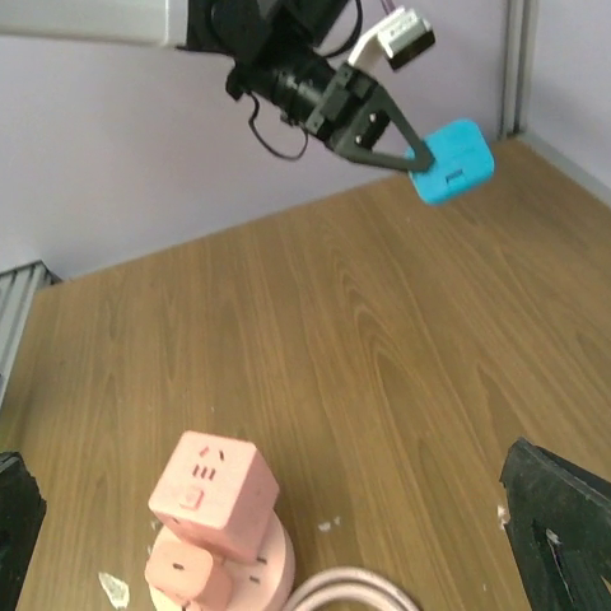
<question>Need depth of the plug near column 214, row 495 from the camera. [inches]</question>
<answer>12.3 inches.</answer>
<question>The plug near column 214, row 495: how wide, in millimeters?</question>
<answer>81 millimeters.</answer>
